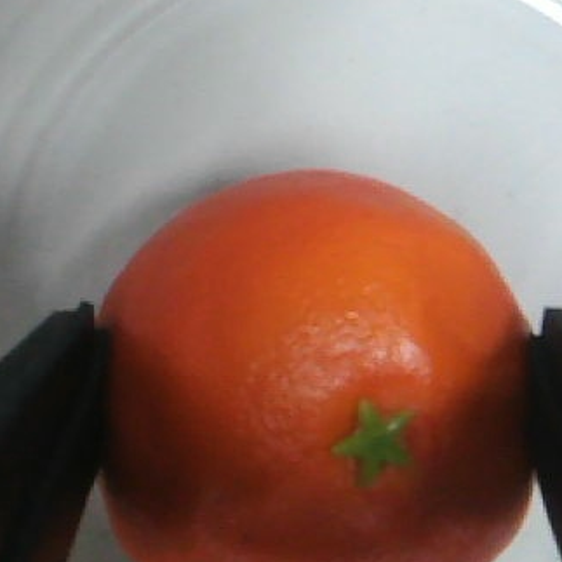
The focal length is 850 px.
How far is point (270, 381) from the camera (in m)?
0.10
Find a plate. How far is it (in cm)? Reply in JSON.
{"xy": [414, 0], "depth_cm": 19.6}
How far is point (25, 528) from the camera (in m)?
0.09
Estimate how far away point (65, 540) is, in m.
0.10
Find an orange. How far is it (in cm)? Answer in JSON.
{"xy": [319, 460], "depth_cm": 9.9}
